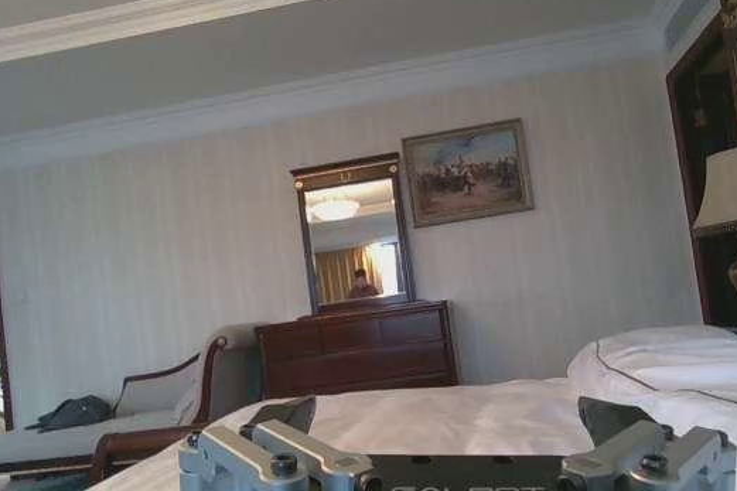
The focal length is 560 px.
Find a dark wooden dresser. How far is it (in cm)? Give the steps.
Position in the image: (355, 345)
Opposite edges: (261, 356), (451, 342)
Span in the image = √((451 − 261)² + (356 − 342)²) = 191 px
True span ≈ 108.6 cm
Distance = focal length × true span ÷ span in the image = 560 × 108.6 ÷ 191 = 318.4 cm
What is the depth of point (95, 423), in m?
3.410
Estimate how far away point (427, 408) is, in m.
1.294
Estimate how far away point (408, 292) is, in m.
3.494
